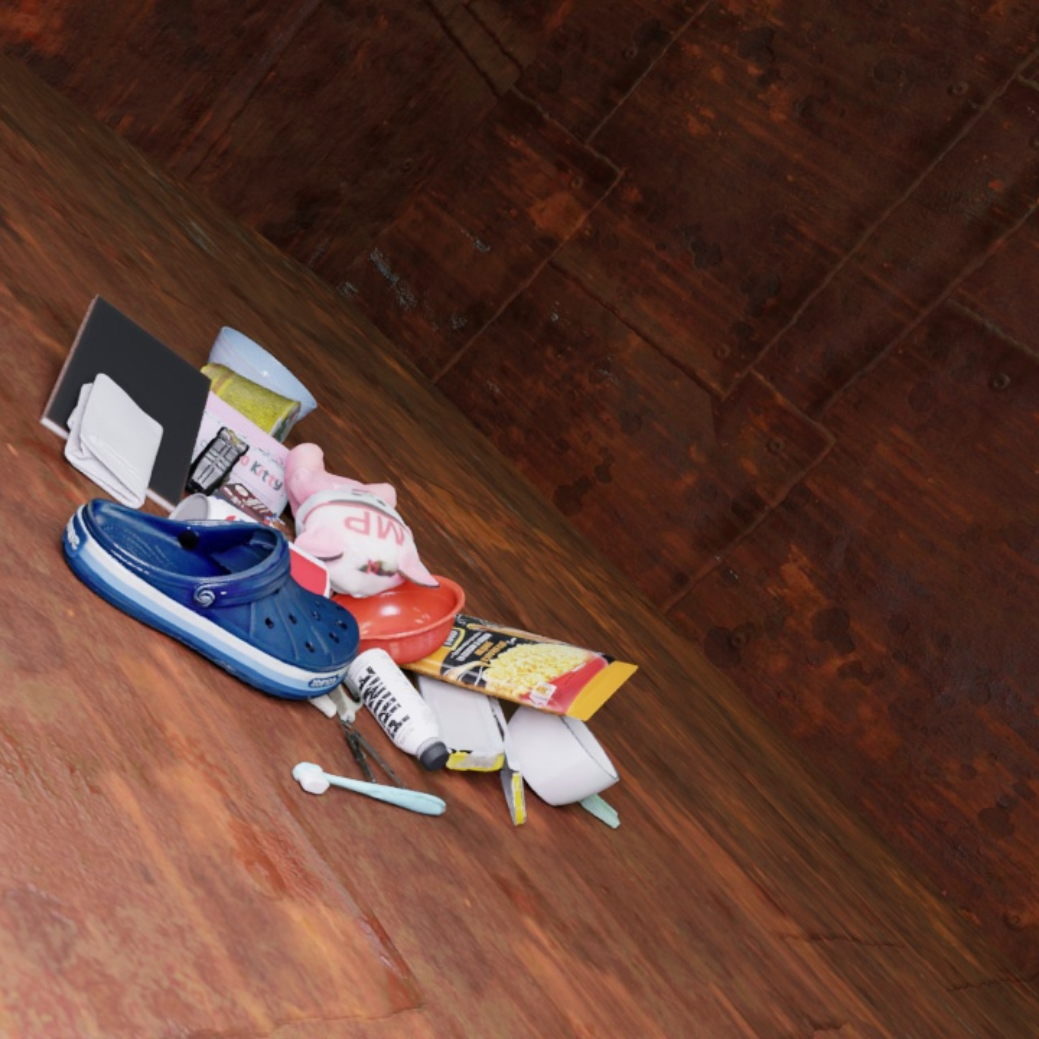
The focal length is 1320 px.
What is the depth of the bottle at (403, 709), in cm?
109.2
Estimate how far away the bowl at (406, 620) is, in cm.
119.6
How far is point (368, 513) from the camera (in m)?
1.186
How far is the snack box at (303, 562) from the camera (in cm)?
123.7
